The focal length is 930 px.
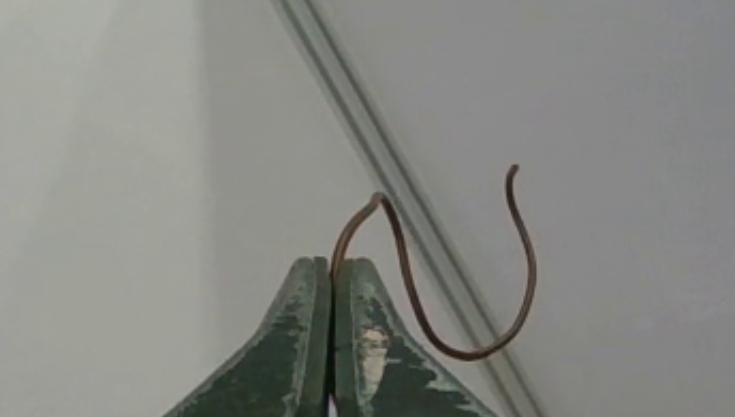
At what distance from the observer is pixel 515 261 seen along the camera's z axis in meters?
0.896

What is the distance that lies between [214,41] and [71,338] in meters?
0.310

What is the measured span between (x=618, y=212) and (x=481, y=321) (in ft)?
0.667

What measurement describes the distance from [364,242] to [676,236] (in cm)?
28.5

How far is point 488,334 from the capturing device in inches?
37.30

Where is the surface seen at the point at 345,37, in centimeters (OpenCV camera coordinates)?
(-2.3, -16.8, 89.5)

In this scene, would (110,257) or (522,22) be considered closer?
(110,257)

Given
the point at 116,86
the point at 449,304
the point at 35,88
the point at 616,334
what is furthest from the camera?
the point at 449,304

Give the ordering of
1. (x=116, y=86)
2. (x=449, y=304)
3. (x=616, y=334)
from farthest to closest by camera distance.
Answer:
(x=449, y=304), (x=616, y=334), (x=116, y=86)

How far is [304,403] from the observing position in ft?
0.301

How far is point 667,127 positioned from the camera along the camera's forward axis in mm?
749

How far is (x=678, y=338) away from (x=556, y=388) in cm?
15.1

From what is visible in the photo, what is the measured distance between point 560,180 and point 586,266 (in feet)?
0.284

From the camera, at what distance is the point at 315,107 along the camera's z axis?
2.955 ft

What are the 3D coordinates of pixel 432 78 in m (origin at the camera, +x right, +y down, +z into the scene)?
(0.060, -0.122, 0.857)

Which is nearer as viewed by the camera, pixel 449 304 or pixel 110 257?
pixel 110 257

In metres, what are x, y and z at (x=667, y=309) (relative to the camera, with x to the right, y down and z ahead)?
(0.264, 0.087, 0.824)

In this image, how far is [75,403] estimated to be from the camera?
65.9cm

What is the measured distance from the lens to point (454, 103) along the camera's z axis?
85.7 cm

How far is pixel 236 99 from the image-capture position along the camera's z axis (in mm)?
839

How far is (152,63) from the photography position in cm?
78.7

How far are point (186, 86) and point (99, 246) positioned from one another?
6.91 inches

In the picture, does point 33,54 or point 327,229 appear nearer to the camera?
point 33,54
